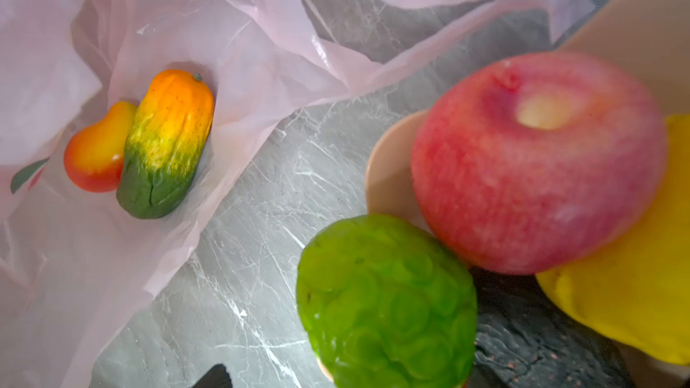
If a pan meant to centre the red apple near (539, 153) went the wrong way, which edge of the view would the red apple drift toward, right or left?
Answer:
Right.
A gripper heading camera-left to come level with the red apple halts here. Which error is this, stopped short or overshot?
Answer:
Overshot.
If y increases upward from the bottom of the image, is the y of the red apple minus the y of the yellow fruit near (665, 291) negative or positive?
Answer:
Positive.
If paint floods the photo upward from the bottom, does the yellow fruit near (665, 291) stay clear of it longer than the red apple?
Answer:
No.
